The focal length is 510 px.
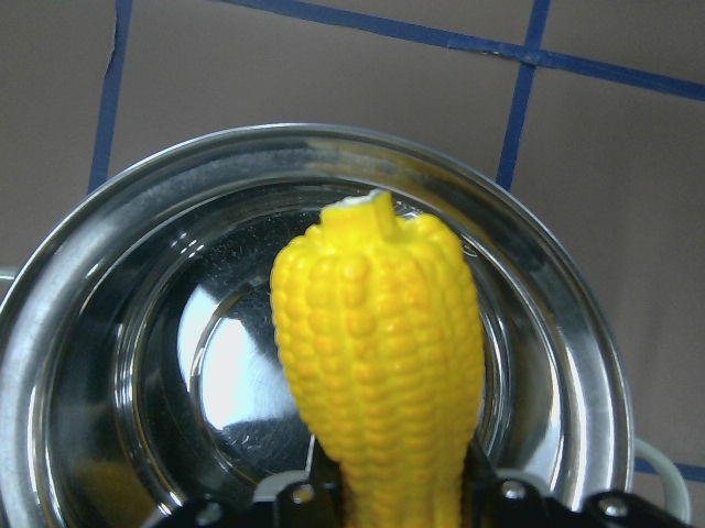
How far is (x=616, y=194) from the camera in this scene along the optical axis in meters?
0.315

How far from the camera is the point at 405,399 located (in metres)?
0.127

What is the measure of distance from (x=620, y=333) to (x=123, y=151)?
0.326 m

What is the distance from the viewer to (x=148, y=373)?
265 mm

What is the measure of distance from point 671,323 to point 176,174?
1.006 feet

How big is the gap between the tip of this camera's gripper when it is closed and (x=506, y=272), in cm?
8.2

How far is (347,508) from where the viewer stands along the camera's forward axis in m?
0.141

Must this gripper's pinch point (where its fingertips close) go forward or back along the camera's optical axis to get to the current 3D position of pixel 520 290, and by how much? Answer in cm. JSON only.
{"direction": "forward", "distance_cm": 3.8}

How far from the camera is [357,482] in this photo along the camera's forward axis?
0.137 m

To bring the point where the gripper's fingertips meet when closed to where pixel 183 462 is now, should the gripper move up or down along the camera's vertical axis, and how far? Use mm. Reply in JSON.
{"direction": "down", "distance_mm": 47}

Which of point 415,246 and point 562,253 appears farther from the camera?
point 562,253

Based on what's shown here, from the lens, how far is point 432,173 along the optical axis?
0.616ft

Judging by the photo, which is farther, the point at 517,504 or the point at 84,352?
the point at 84,352

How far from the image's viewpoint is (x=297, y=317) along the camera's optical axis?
0.422 ft

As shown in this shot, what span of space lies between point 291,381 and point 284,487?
0.088 feet

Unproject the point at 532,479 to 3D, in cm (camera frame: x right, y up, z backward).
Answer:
(4.3, -5.1, -12.3)

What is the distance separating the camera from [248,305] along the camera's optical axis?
0.286 meters

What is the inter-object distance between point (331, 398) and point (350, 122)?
21.5 cm

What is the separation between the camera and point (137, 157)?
12.07 inches

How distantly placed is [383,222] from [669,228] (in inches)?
10.53

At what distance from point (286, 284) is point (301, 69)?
214 mm

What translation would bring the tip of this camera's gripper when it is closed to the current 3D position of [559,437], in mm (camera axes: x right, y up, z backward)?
(70, -11, -43)

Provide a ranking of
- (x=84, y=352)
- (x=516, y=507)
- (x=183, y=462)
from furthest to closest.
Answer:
(x=183, y=462) > (x=84, y=352) > (x=516, y=507)

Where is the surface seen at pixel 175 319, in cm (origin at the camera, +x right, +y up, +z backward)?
(-9.5, -2.9, -27.3)

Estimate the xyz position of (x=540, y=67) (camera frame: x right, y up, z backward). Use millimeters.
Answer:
(113, 120, -308)

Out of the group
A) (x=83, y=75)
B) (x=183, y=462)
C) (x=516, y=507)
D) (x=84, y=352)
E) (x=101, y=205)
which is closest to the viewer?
(x=516, y=507)

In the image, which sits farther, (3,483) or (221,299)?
(221,299)
